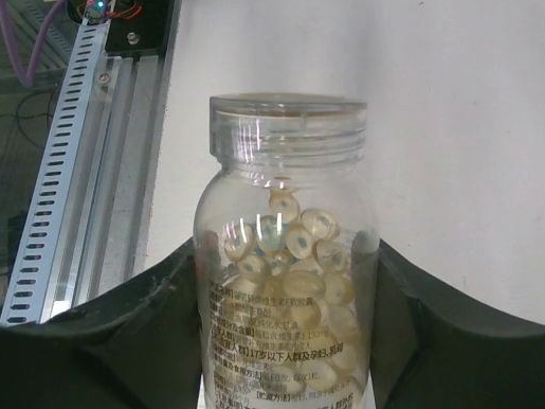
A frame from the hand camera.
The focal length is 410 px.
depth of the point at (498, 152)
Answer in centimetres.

35.4

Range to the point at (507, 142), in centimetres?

35.6

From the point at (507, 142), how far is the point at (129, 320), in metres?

0.375

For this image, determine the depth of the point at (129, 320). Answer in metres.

0.074

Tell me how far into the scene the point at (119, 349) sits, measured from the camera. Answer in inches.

2.6

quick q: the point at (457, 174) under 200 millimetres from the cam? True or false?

false

